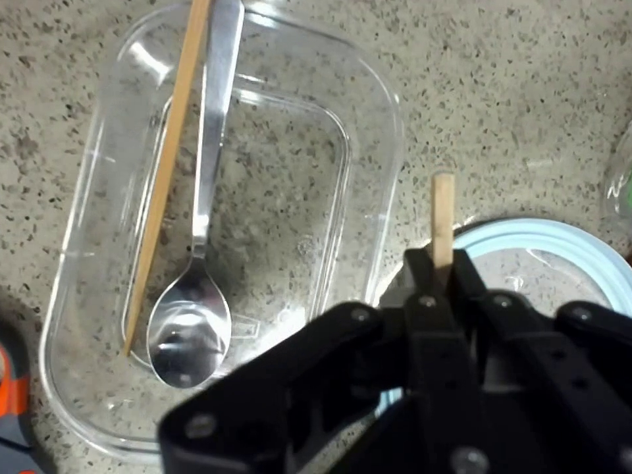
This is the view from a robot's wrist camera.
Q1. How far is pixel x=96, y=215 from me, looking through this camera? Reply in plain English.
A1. I'd estimate 10.1 inches.

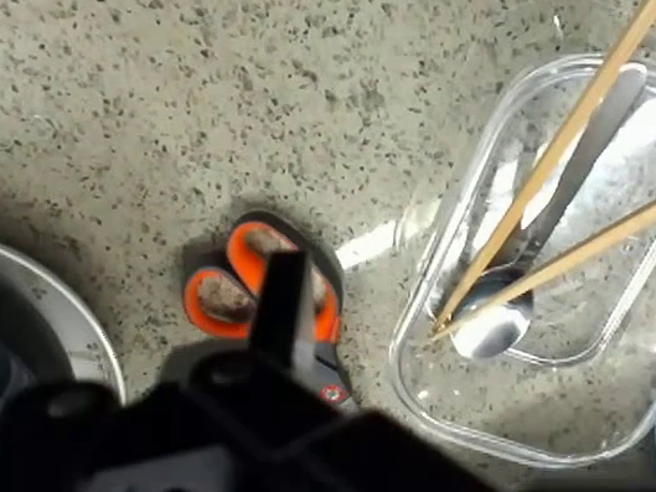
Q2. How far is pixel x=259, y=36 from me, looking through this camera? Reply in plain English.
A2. I'd estimate 15.6 inches.

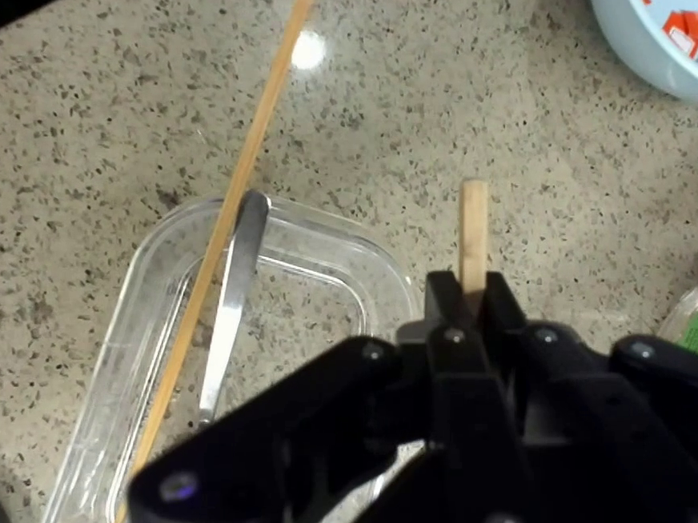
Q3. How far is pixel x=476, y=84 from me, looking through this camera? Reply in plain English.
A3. I'd estimate 13.5 inches.

